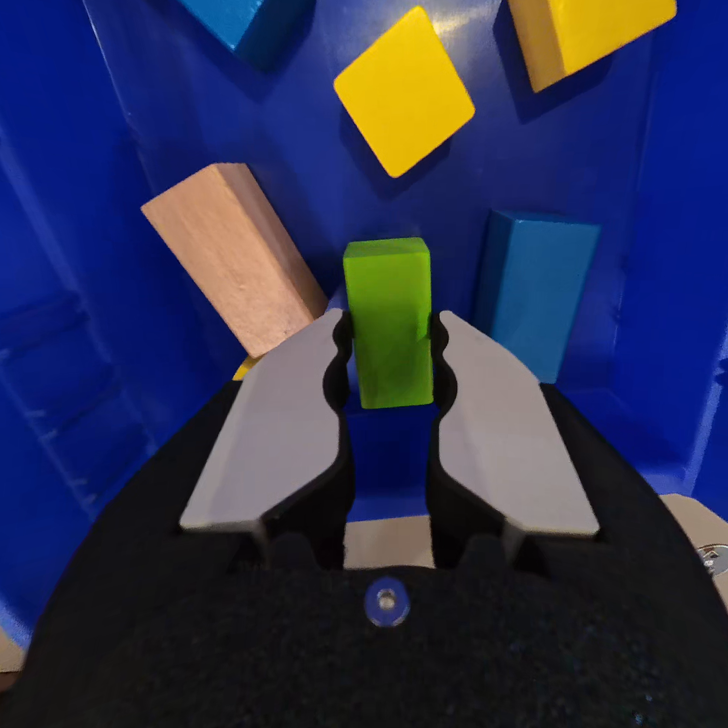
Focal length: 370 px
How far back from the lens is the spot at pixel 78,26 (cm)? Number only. 12
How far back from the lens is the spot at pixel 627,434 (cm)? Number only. 15
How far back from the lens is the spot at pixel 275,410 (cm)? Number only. 9
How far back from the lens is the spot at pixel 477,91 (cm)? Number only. 12
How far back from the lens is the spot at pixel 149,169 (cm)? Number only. 14
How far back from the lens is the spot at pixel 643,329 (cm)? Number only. 14
